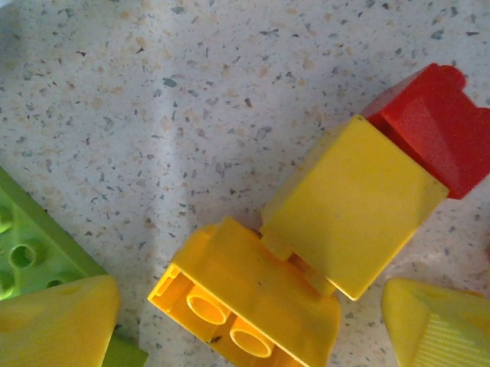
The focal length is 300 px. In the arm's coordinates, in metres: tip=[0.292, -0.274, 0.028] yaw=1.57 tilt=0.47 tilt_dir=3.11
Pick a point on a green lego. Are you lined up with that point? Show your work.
Green lego: pixel (41, 258)
Spot straight below the gripper: (249, 292)
Offset right in the image ≈ -0.070 m
Offset up in the image ≈ 0.009 m
Image right, in the arm's axes = (cos(yaw), sin(yaw)) = (cos(1.57), sin(1.57)) = (0.001, 1.000)
Image up, in the arm's axes = (-sin(yaw), cos(yaw)) = (-1.000, 0.001)
Move = offset right × image right + offset up × image up = -0.070 × (0.001, 1.000) + 0.009 × (-1.000, 0.001) = (-0.009, -0.070) m
New position = tip + move = (0.292, -0.274) + (-0.009, -0.070) = (0.283, -0.344) m
Distance to move = √((-0.009)² + (-0.070)²) = 0.071 m
Lined up (within 0.02 m)? 0.071 ≥ 0.02, so no
